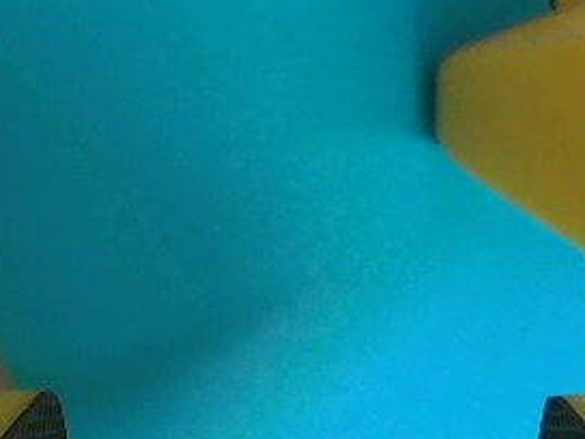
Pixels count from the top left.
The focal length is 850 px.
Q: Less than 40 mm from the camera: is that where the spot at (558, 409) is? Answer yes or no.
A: No.
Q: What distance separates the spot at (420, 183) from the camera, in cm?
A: 13.3 cm.
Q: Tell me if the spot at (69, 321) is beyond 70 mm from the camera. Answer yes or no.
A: Yes.
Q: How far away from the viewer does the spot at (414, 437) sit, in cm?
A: 14.1 cm.
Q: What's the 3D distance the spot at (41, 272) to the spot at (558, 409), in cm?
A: 5.9 cm.
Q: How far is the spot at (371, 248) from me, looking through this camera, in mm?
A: 129 mm.
